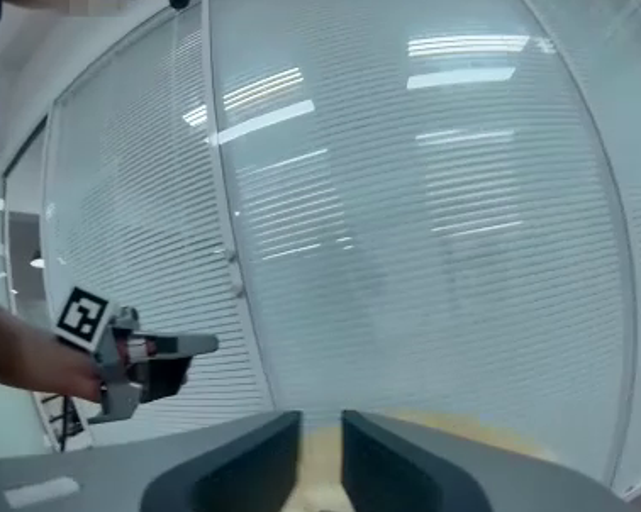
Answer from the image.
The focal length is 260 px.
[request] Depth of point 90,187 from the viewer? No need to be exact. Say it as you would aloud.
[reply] ninety centimetres
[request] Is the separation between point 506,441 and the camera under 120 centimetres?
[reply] yes
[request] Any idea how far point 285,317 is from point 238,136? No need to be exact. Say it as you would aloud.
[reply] fifty-four centimetres
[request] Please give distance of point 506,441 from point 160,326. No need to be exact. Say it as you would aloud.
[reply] one hundred eight centimetres
